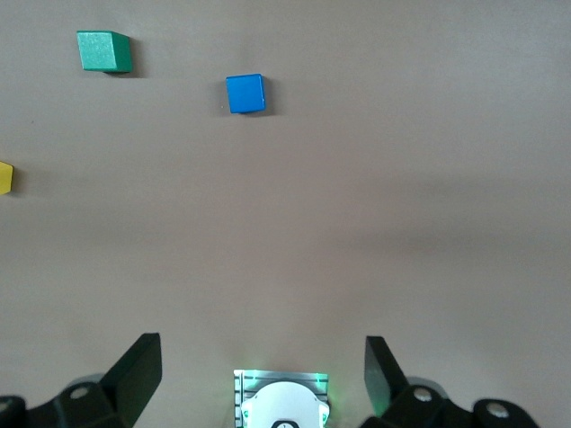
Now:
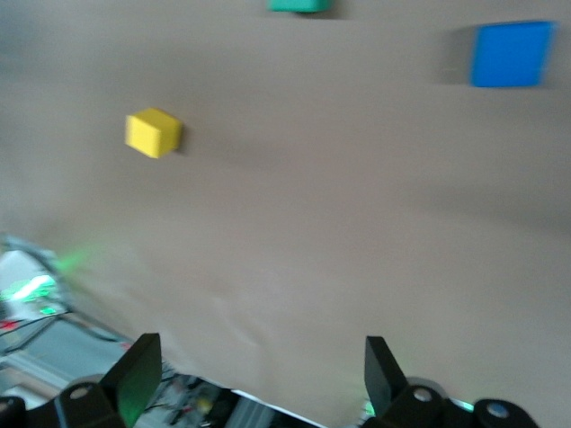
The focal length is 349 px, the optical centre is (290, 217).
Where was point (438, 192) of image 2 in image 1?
[236, 194]
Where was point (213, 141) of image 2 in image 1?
[48, 180]
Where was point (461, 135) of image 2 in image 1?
[240, 150]
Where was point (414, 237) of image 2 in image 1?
[230, 233]
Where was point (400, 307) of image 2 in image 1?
[235, 298]
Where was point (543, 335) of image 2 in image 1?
[336, 291]
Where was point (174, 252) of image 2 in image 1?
[14, 302]
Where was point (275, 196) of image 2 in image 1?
[112, 221]
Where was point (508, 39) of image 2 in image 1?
[240, 83]
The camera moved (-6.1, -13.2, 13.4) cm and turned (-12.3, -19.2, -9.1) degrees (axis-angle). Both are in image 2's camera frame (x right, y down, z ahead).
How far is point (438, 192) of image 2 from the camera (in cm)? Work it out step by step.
In image 1: (236, 194)
Lens distortion: small
Without the rotation = (236, 194) rotated by (12.3, 19.2, 9.1) degrees = (365, 116)
Disparity in y = 116 - 192 = -76 px
Pixels from centre = 116 - 217 = -101 px
Depth = (focal length * move down - pixels from centre * move ahead) / disparity = (349 * (-13.2) - (-101) * 13.4) / (-76) = (-4606.8 - (-1353.4)) / (-76) = -3253.4 / (-76) = 42.8 cm
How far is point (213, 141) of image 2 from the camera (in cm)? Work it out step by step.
In image 1: (48, 180)
Lens distortion: small
Without the rotation = (48, 180) rotated by (12.3, 19.2, 9.1) degrees = (198, 86)
Disparity in y = 86 - 141 = -55 px
Pixels from centre = 86 - 217 = -131 px
Depth = (focal length * move down - pixels from centre * move ahead) / disparity = (349 * (-13.2) - (-131) * 13.4) / (-55) = (-4606.8 - (-1755.4)) / (-55) = -2851.4 / (-55) = 51.8 cm
